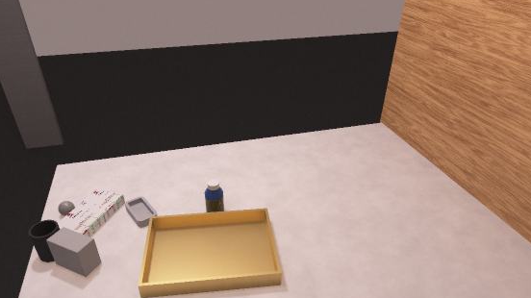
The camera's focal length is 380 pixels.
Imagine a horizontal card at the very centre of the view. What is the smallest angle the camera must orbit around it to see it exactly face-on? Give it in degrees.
About 60°

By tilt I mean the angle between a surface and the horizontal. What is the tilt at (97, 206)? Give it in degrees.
About 0°

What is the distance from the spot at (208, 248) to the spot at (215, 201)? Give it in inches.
About 5.0 inches

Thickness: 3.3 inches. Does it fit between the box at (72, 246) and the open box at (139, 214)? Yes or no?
Yes

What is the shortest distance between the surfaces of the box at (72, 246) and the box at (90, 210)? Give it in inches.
About 0.8 inches

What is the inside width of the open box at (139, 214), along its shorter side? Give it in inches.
About 1.5 inches

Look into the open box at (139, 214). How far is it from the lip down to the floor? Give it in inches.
About 0.6 inches

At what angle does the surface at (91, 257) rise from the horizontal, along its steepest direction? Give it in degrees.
About 90°

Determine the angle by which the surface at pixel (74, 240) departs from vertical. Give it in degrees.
About 90°

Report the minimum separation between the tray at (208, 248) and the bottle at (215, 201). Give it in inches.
About 0.8 inches

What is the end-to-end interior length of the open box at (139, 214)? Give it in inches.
About 3.4 inches

